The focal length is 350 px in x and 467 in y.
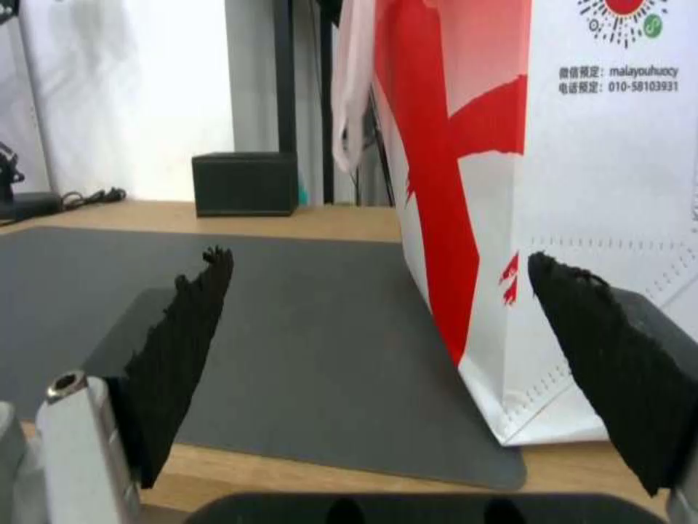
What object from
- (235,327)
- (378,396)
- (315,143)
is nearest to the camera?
(378,396)

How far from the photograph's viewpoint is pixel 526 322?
202 millimetres

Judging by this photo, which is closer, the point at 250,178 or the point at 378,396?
the point at 378,396

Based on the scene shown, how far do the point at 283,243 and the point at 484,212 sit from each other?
42.0 cm

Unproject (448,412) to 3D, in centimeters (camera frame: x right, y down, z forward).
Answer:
(6.9, 8.0, 24.8)

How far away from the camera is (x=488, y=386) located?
218 mm

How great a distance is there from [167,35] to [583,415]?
0.97m

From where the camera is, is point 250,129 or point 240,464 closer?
point 240,464

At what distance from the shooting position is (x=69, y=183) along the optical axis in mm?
962

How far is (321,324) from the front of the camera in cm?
35.8

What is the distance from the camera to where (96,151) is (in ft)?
3.05

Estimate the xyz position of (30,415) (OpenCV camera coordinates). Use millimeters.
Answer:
(-231, 84, 255)

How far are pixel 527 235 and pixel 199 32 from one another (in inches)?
34.10

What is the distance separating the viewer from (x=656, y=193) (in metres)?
0.19

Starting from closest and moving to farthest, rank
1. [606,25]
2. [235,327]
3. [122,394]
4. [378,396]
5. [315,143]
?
[122,394] < [606,25] < [378,396] < [235,327] < [315,143]

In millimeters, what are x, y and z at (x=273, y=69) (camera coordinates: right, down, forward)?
(-227, -426, 1056)

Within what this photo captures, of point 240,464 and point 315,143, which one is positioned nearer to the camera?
point 240,464

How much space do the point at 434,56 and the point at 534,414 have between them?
0.567 ft

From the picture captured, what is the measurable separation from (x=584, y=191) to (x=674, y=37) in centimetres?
6.8

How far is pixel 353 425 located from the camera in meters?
0.24

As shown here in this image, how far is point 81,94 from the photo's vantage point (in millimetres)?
902

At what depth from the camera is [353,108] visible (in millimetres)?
275

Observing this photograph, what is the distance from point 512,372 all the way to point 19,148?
1227mm
